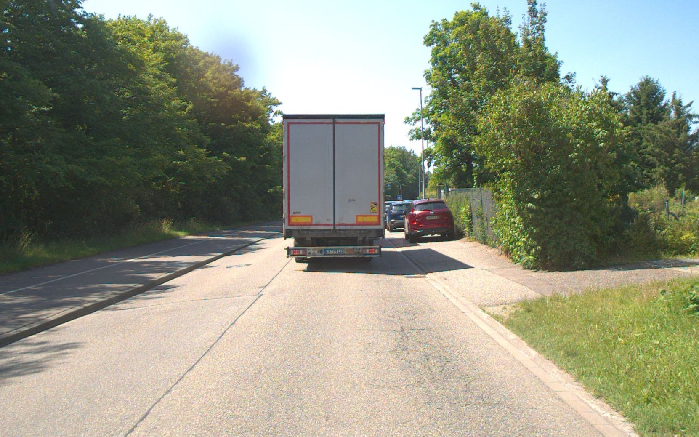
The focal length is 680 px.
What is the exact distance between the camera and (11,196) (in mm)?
24332

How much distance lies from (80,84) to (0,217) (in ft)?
18.9

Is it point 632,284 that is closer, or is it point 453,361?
point 453,361

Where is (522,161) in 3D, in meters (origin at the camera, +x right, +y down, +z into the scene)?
(3.97, -1.25, 15.51)

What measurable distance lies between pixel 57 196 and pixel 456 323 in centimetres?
2415

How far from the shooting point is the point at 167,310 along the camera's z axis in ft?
36.7

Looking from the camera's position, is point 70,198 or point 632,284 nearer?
point 632,284

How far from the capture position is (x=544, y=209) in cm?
1451

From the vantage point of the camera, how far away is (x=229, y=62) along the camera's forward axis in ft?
206

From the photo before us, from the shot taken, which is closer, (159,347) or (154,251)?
(159,347)

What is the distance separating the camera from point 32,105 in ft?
68.0

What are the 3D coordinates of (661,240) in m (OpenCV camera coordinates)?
(7.88, 0.53, 17.14)

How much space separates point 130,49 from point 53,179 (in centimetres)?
646

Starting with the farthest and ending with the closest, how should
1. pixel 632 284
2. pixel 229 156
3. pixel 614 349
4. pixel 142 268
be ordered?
pixel 229 156, pixel 142 268, pixel 632 284, pixel 614 349

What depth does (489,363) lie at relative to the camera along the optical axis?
6.96 meters

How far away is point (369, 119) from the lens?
16.6m

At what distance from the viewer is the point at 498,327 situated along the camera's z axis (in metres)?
8.93

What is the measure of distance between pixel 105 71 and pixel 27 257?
391 inches

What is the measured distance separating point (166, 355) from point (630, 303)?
584 cm

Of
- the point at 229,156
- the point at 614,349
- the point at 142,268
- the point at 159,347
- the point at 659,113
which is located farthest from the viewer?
the point at 659,113

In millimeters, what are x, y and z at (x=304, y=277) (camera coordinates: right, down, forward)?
(-1050, 1292, 15784)

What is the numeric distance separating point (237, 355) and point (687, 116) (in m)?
64.0

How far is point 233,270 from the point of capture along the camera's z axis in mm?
18639
